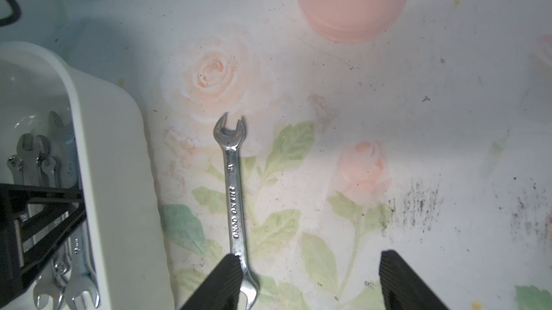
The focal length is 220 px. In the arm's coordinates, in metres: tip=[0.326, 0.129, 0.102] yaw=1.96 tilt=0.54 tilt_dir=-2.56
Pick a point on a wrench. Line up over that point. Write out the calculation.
Wrench: pixel (230, 142)
Going straight down, the gripper lands at: (317, 205)
Gap right in the picture ≈ -0.073 m
Gap up in the picture ≈ 0.047 m
Picture right, in the arm's axes = (cos(yaw), sin(yaw)) = (cos(1.96), sin(1.96)) = (-0.379, 0.925)
Picture up, in the arm's axes = (-sin(yaw), cos(yaw)) = (-0.925, -0.379)
Move = gap right × picture right + gap up × picture up = -0.073 × (-0.379, 0.925) + 0.047 × (-0.925, -0.379) = (-0.016, -0.085) m
Goal = tip + move = (0.326, 0.129) + (-0.016, -0.085) = (0.310, 0.044) m
Length of the move = √((-0.016)² + (-0.085)²) = 0.086 m
Lined up to begin with (within 0.02 m)? 0.086 ≥ 0.02, so no
